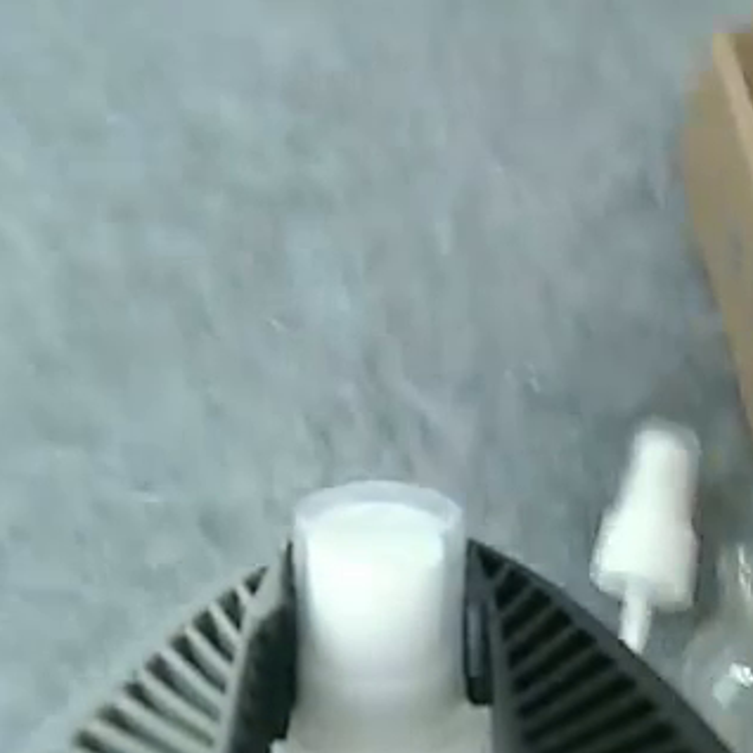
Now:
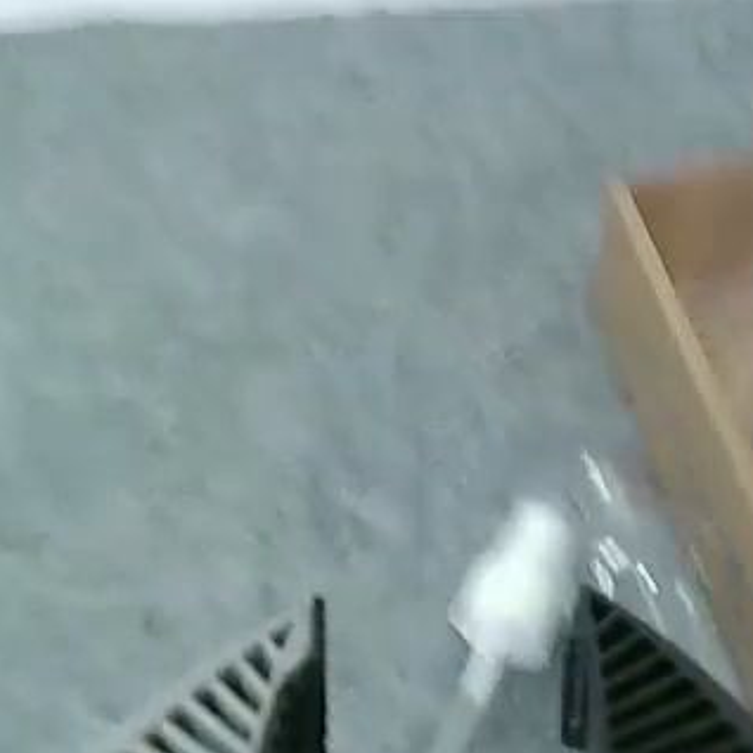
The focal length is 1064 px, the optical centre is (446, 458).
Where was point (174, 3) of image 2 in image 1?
out of view
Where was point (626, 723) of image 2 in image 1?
on the gripper
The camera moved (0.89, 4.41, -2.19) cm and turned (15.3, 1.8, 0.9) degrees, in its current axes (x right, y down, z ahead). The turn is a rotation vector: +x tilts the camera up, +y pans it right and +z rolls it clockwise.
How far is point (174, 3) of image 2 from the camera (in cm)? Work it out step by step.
In image 1: out of view, so can't triangulate
Depth ~ 43.2 cm
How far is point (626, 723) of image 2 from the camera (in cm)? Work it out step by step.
In image 1: it moves with the camera, so can't triangulate
Depth ~ 10.3 cm
